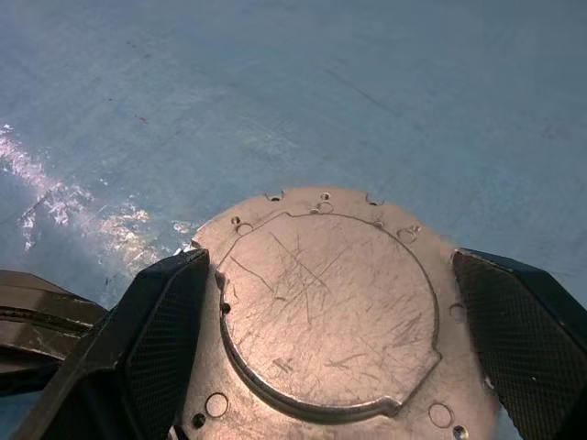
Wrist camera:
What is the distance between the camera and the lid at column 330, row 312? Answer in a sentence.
The camera sees the lid at column 330, row 312 at a depth of 3.5 inches.

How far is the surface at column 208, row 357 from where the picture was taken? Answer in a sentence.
The camera sees the surface at column 208, row 357 at a depth of 3.4 inches.

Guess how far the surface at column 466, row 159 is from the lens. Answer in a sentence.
The depth at the surface at column 466, row 159 is 7.2 inches.

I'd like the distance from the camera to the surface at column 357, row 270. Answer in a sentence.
From the viewpoint of this photo, the surface at column 357, row 270 is 3.8 inches away.

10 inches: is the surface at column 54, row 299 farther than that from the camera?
no

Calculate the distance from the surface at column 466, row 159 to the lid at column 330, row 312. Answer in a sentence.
From the surface at column 466, row 159 to the lid at column 330, row 312 it is 5.3 inches.

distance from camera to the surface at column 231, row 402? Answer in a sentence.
The surface at column 231, row 402 has a depth from the camera of 3.1 inches.

